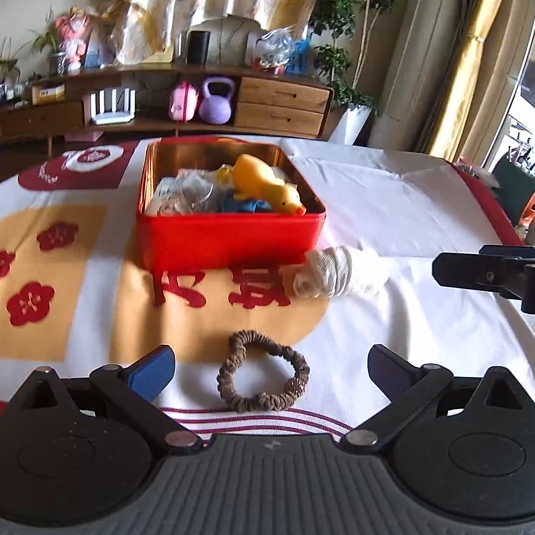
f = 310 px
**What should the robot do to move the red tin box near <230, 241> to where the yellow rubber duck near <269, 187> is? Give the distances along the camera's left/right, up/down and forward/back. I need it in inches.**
1.4 inches to the right, 2.1 inches up, 0.6 inches forward

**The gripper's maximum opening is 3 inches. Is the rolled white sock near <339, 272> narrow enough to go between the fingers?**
Yep

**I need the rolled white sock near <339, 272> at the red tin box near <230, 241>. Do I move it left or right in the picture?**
Left

